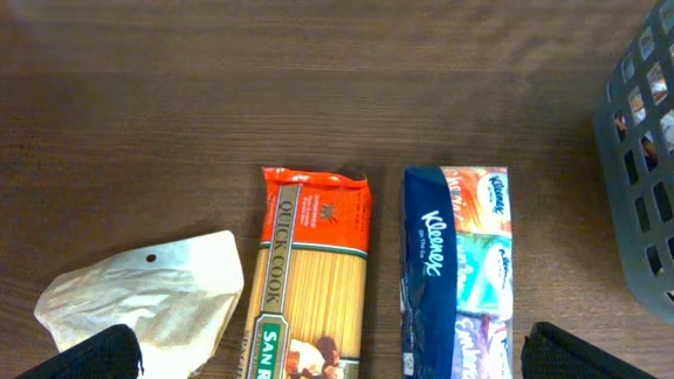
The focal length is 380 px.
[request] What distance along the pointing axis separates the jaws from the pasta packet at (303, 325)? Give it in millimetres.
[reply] 131
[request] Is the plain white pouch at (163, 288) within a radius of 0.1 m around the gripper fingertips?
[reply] no
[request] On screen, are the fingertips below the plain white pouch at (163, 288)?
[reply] yes
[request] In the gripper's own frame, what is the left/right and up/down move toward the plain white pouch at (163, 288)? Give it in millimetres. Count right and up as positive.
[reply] -136, -108
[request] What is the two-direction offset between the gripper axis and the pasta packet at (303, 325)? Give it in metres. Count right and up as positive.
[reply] -0.026, -0.115
